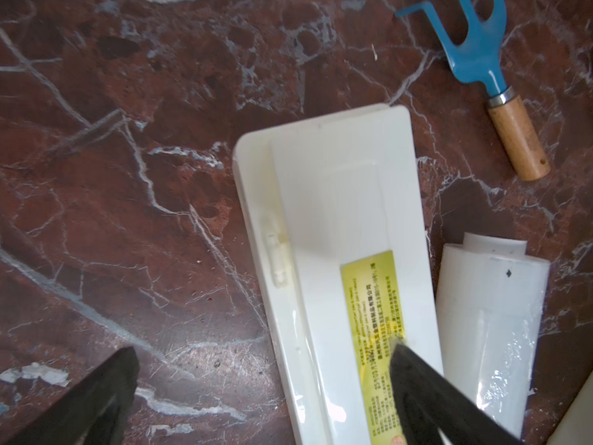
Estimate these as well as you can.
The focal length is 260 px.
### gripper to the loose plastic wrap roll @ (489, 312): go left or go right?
Right.

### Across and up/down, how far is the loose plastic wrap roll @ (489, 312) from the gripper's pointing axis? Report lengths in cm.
Right: 17.5 cm, down: 6.1 cm.

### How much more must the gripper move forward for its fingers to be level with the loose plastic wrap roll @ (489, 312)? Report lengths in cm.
8.0 cm.

